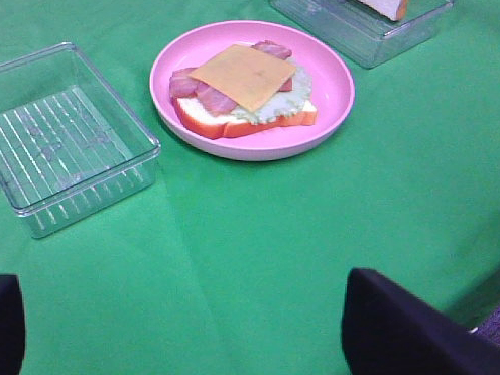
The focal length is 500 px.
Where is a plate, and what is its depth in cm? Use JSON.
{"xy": [198, 45], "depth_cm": 57.7}
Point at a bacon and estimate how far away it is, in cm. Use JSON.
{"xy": [181, 84], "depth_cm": 52.2}
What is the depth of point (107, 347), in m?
0.37
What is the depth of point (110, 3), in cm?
67.5
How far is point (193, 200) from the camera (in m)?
0.46
